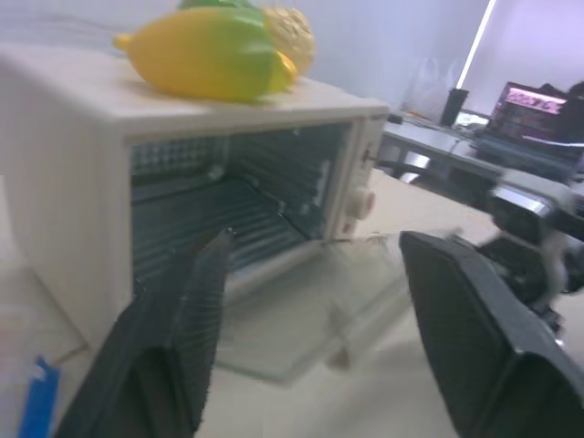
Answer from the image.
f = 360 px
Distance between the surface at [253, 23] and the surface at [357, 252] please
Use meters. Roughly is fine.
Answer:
About 0.28 m.
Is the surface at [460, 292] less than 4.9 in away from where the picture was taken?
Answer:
Yep.
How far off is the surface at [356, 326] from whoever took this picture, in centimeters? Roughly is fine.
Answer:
About 32 cm.
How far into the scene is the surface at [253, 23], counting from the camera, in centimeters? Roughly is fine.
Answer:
About 21 cm.
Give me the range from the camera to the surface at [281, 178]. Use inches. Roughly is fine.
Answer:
About 17 in.
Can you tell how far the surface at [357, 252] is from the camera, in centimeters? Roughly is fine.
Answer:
About 42 cm.
